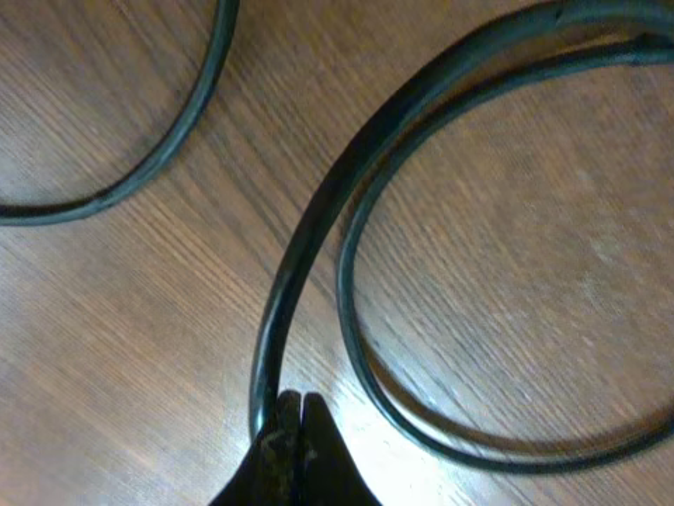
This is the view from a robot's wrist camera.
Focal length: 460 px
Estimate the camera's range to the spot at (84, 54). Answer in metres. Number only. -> 0.130
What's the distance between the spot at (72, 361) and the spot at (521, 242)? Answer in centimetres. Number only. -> 17.2
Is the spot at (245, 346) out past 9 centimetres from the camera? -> Yes.
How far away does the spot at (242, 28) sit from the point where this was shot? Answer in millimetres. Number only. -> 128
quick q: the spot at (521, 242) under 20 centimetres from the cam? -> Yes.
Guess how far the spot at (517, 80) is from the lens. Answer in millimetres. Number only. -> 131
